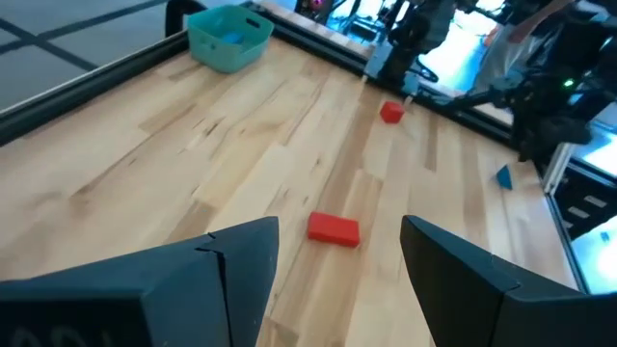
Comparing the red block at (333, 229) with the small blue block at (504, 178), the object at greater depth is the small blue block.
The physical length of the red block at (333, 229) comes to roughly 62 mm.
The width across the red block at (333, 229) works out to 31 mm.
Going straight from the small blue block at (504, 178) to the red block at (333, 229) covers 408 mm.
